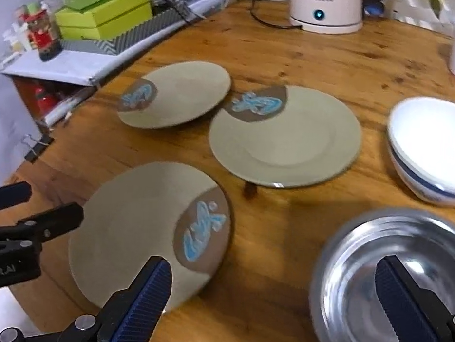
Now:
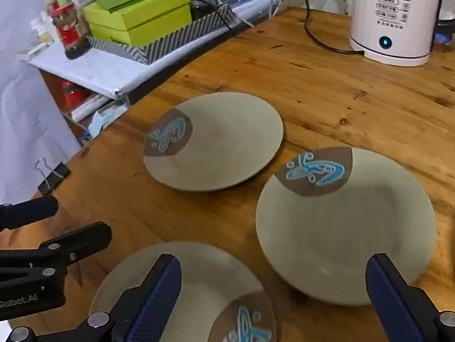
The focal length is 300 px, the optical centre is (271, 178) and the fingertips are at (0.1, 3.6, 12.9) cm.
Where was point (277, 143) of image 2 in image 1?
[225, 89]
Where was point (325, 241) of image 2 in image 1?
[269, 150]
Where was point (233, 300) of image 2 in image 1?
[192, 200]
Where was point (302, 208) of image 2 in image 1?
[247, 130]
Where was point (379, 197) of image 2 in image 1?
[312, 117]
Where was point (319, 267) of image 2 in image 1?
[264, 166]
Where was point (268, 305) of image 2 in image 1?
[222, 196]
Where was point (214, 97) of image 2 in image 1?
[174, 66]
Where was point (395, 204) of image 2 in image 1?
[326, 120]
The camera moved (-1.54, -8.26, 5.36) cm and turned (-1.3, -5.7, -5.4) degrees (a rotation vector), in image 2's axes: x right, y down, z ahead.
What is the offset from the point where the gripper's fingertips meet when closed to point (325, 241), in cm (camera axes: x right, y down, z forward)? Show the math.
Same point in image 1: (269, 150)
Lens distortion: small
Corrected for the turn = (269, 150) rotated by (1.3, 5.7, 5.4) degrees = (302, 144)
Disparity in y = 144 - 241 = -97 px
Pixels from centre = 144 - 178 = -34 px
Depth = (focal length * move down - pixels from centre * move ahead) / disparity = (300 * (-8.26) - (-34) * 5.36) / (-97) = (-2478 - (-182.24)) / (-97) = -2295.76 / (-97) = 23.7 cm
Right of the camera: about 4.4 cm
Down from the camera: about 5.2 cm
From the fingertips = (right, down, depth) - fingertips = (4.4, 5.2, 23.7) - (0.1, 3.6, 12.9) = (4.3, 1.6, 10.8) cm
If I closed now, would that point be between the fingertips? no
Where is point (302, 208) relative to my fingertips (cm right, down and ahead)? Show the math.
Same point in image 1: (247, 130)
Lens distortion: small
Corrected for the turn = (247, 130) rotated by (1.3, 5.7, 5.4) degrees = (282, 122)
Disparity in y = 122 - 208 = -86 px
Pixels from centre = 122 - 178 = -56 px
Depth = (focal length * move down - pixels from centre * move ahead) / disparity = (300 * (-8.26) - (-56) * 5.36) / (-86) = (-2478 - (-300.16)) / (-86) = -2177.84 / (-86) = 25.3 cm
Right of the camera = (x - centre x) * depth / focal length = (302 - 271) * 25.3 / 300 = 2.6 cm
Down from the camera = (y - centre y) * depth / focal length = (208 - 178) * 25.3 / 300 = 2.5 cm
From the fingertips = (right, down, depth) - fingertips = (2.6, 2.5, 25.3) - (0.1, 3.6, 12.9) = (2.5, -1.1, 12.4) cm
If I closed now, would that point be between the fingertips? no
